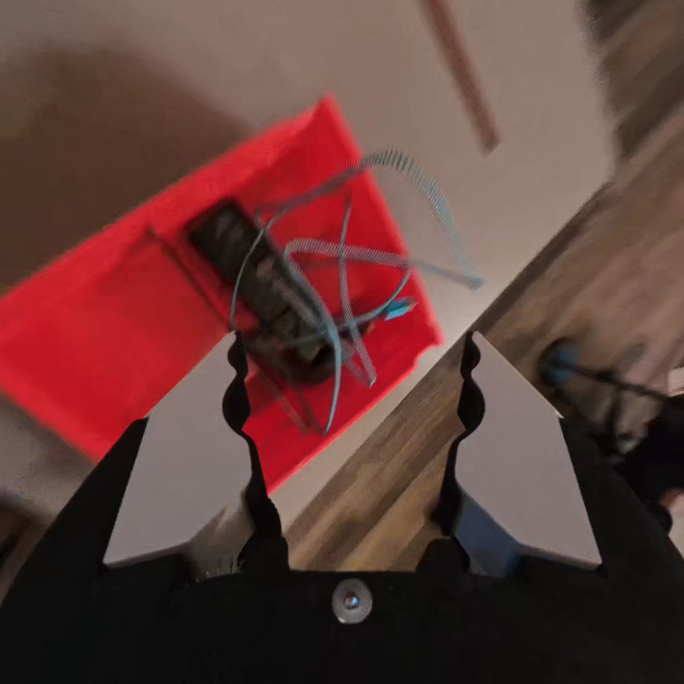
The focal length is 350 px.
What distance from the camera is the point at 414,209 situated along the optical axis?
391mm

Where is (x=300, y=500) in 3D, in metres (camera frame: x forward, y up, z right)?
(0.425, -0.200, -0.051)

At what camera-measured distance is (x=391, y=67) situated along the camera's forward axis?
34.5cm

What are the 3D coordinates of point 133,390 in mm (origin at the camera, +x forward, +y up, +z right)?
(325, -46, -190)

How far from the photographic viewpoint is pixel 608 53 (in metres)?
1.29

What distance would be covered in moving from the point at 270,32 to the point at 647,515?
393mm

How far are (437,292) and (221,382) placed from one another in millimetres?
370

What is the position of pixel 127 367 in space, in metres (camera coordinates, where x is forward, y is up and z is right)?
(0.319, -0.024, -0.192)

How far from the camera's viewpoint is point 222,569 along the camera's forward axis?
6.7 centimetres

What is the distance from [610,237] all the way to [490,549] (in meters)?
1.99

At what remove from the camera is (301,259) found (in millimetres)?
355

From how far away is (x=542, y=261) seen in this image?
144.7 cm

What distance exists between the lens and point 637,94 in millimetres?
1399

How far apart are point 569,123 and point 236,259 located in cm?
44.7

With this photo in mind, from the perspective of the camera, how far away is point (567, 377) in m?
1.65

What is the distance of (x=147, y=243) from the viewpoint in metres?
0.29

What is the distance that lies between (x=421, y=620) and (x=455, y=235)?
0.43m

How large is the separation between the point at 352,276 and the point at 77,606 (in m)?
0.35
